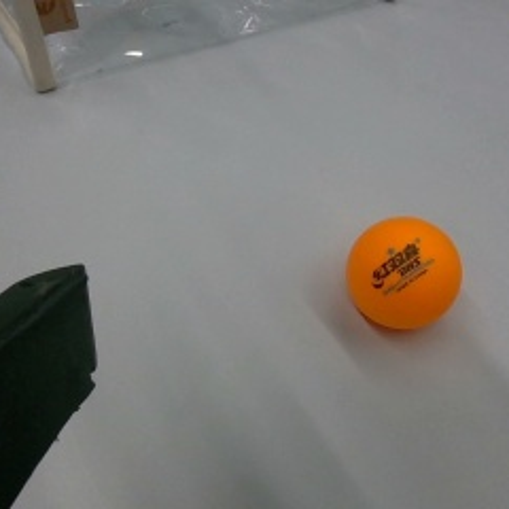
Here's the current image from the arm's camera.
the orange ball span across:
3.8 centimetres
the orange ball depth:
14.8 centimetres
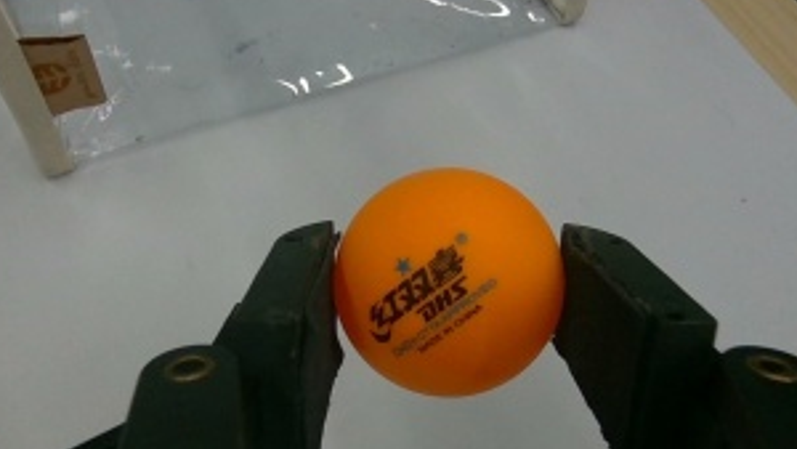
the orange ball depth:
8.0 centimetres
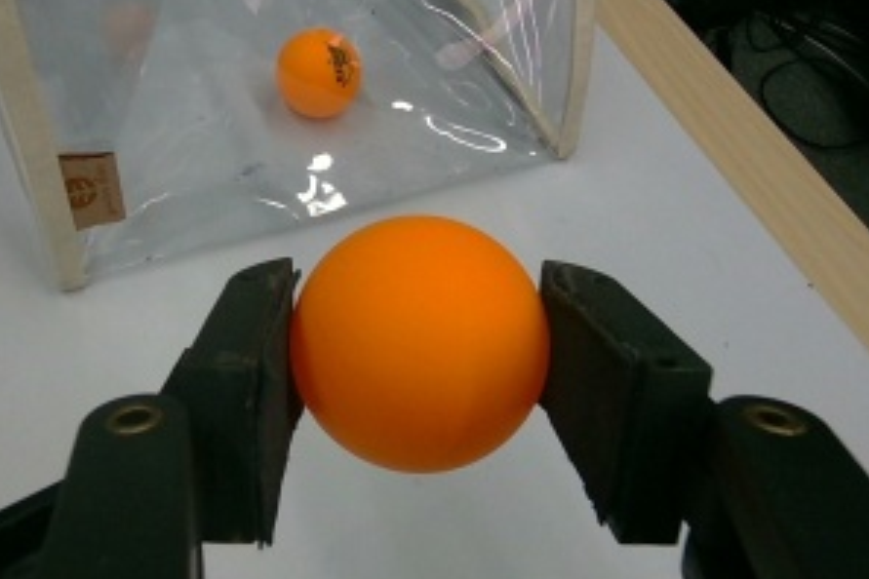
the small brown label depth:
22.1 centimetres
